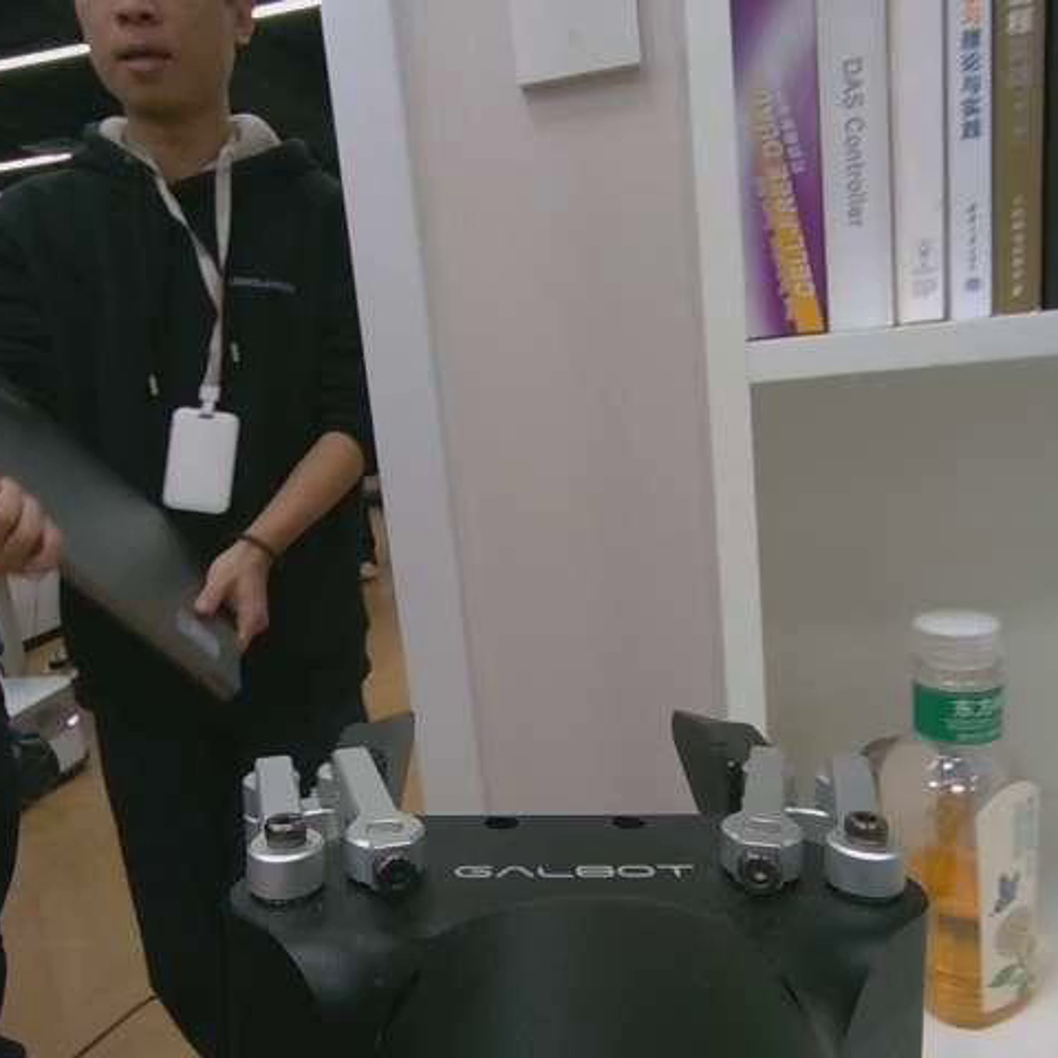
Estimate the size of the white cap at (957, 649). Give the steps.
Real span ≈ 3.0 cm
Edges: (957, 611), (957, 671)
Span in pixels = 671 − 611 = 60 px
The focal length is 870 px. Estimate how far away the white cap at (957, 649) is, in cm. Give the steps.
Depth = focal length × real span / span in pixels = 870 × 3.0 / 60 = 43.5 cm
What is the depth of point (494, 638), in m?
0.695
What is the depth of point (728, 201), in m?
0.364
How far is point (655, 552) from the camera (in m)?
0.651
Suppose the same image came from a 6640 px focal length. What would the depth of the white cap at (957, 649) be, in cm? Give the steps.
Depth = focal length × real span / span in pixels = 6640 × 3.0 / 60 = 332.0 cm
